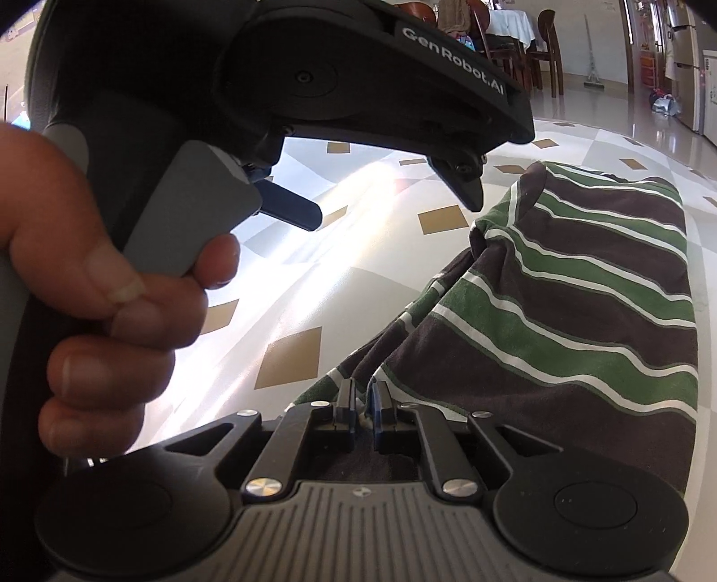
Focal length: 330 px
The z-distance from the camera to point (320, 133) is 0.10 meters.
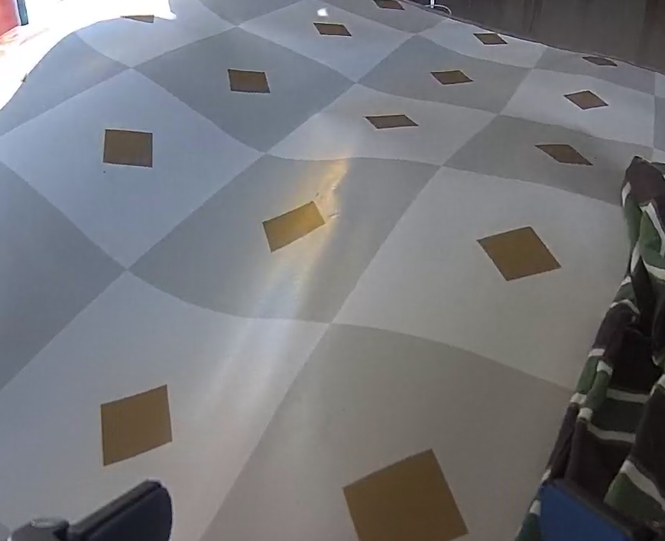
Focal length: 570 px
The z-distance from the camera to point (26, 37) is 0.57 meters.
